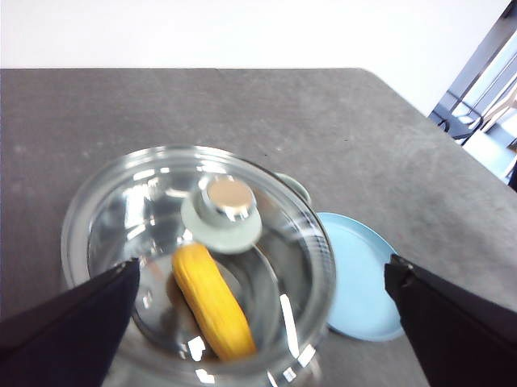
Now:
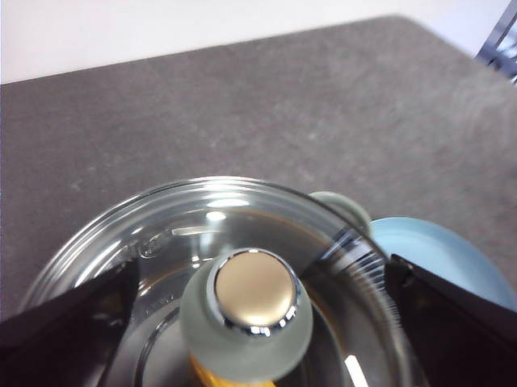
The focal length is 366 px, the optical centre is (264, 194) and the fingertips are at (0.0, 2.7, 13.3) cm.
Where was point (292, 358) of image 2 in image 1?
[244, 242]
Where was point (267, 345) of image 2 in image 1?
[231, 233]
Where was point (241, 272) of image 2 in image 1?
[222, 187]
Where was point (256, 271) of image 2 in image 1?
[231, 189]
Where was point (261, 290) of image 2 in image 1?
[233, 198]
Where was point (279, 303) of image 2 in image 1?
[241, 206]
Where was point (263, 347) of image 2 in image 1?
[229, 233]
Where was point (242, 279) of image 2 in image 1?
[223, 191]
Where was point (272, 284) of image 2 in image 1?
[239, 196]
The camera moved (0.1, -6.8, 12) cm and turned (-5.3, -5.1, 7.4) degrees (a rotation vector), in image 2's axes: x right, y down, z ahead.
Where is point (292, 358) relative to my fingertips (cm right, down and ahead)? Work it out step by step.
Same point in image 1: (244, 242)
Lens distortion: small
Corrected for the turn = (244, 242) rotated by (5.3, 5.1, -7.4) degrees = (281, 208)
Shift in y = 208 − 358 = -150 px
Pixels from centre = 208 − 194 = 14 px
Depth = (focal length × move down − pixels from centre × move ahead) ÷ shift = (366 × (-6.8) − 14 × 12) ÷ (-150) = (-2488.8 − 168) ÷ (-150) = -2656.8 ÷ (-150) = 17.7 cm
Right of the camera = (x − centre x) × depth ÷ focal length = (292 − 264) × 17.7 ÷ 366 = 1.4 cm
Down from the camera = (y − centre y) × depth ÷ focal length = (358 − 194) × 17.7 ÷ 366 = 7.9 cm
Offset = (right, down, depth) − fingertips = (1.4, 7.9, 17.7) − (0.0, 2.7, 13.3) = (1.4, 5.2, 4.4) cm
Between the fingers? no
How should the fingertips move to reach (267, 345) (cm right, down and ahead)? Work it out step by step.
Same point in image 1: (231, 233)
Lens distortion: small
Corrected for the turn = (231, 233) rotated by (5.3, 5.1, -7.4) degrees = (267, 201)
Shift in y = 201 − 345 = -144 px
Pixels from centre = 201 − 194 = 7 px
Depth = (focal length × move down − pixels from centre × move ahead) ÷ shift = (366 × (-6.8) − 7 × 12) ÷ (-144) = (-2488.8 − 84) ÷ (-144) = -2572.8 ÷ (-144) = 17.9 cm
Right of the camera = (x − centre x) × depth ÷ focal length = (267 − 264) × 17.9 ÷ 366 = 0.1 cm
Down from the camera = (y − centre y) × depth ÷ focal length = (345 − 194) × 17.9 ÷ 366 = 7.4 cm
Offset = (right, down, depth) − fingertips = (0.1, 7.4, 17.9) − (0.0, 2.7, 13.3) = (0.1, 4.7, 4.6) cm
Between the fingers? no
